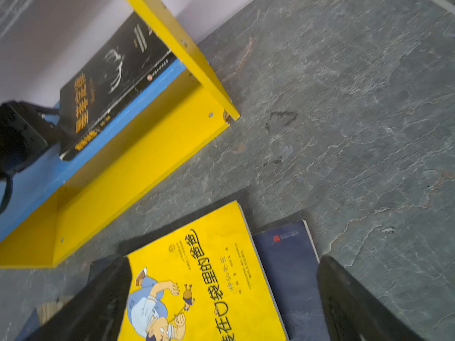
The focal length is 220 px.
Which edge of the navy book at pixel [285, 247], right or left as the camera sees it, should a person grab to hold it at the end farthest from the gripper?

right

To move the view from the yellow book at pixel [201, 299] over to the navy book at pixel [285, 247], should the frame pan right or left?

right

